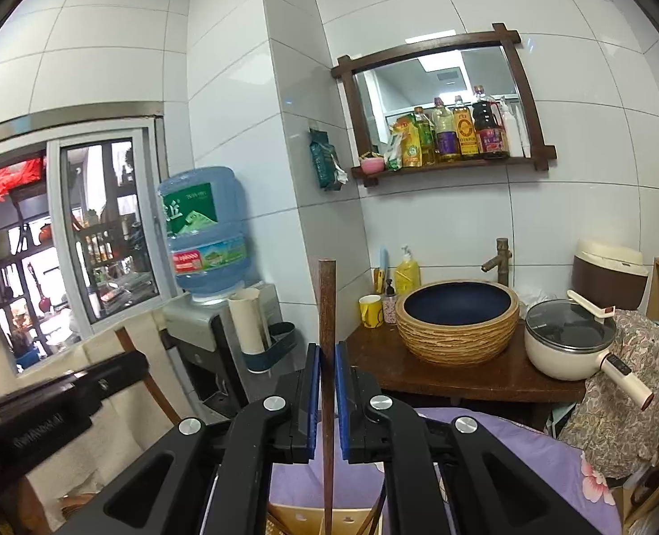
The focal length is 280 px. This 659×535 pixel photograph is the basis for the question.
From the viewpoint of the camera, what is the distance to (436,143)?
0.82 meters

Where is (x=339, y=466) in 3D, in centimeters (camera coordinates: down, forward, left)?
(37.9, 42.7, -2.0)

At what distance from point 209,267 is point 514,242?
1016 mm

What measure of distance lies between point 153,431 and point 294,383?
42.89 inches

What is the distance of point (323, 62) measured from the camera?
907 mm

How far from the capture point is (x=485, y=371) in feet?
1.99

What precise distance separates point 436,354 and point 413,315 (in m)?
0.22

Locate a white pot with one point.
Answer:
[569,336]

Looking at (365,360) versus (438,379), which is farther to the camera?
(365,360)

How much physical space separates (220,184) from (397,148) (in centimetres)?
59.8

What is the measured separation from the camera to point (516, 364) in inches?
23.21

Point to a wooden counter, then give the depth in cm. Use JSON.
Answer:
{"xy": [454, 377], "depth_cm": 62.7}

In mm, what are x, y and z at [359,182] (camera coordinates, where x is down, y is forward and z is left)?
(-347, 1085, -121)

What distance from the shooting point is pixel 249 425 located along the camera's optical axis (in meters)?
0.07

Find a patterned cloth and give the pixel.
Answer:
(617,431)

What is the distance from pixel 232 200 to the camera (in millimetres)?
800

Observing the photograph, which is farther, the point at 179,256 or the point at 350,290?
the point at 350,290

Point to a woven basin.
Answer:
(457,321)

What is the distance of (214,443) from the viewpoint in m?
0.06

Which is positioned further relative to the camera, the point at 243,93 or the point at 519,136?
the point at 243,93

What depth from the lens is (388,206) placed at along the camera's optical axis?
105.0 centimetres
